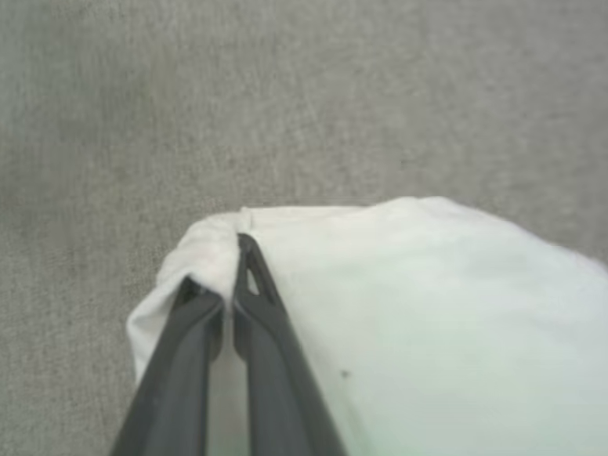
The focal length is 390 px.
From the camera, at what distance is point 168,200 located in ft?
0.406

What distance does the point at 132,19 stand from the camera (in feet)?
0.463

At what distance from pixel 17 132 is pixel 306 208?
0.383 ft

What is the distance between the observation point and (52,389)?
110mm

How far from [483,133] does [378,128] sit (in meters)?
0.034

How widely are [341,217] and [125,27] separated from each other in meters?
0.114

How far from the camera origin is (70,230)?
12.1 centimetres

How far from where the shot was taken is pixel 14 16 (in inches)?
5.63

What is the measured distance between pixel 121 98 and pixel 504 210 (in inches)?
5.32

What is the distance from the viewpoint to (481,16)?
0.490 feet

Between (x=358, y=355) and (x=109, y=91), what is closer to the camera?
(x=358, y=355)

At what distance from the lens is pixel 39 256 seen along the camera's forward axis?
119mm

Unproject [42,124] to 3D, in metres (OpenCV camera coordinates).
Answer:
(-0.101, -0.041, 0.131)

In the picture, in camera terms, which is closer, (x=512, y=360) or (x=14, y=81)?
(x=512, y=360)

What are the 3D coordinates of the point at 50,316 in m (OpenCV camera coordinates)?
(-0.085, 0.030, 0.115)

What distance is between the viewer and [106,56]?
0.450 ft

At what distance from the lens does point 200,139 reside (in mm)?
129

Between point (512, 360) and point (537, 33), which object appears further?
point (537, 33)

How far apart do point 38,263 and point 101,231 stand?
2.6cm

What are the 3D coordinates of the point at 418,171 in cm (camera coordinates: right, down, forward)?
(3.6, -1.8, 13.1)

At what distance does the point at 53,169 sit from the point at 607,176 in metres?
0.187
